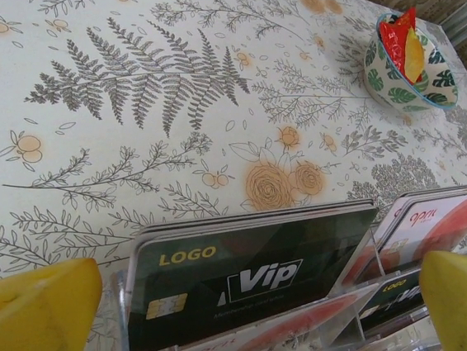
Prompt: How should I move, left or right, to get my gripper in line with the snack wrapper at column 403, row 45?
Response: Right

Prompt: sideways and vertical correction to aim the gripper at the credit cards at column 251, row 272?
Response: 0.003 meters to the left and 0.006 meters down

Prompt: Measure the gap from the fingertips to the bowl at column 383, row 87.
Response: 0.290 meters

Prompt: How far should I advance the hand so its fingertips are level with the credit cards at column 251, row 272?
Response: 0.005 meters

Prompt: How much up-down offset separates the snack wrapper at column 403, row 45 from the TCP's approach line in the tool frame?
Response: 0.029 meters up

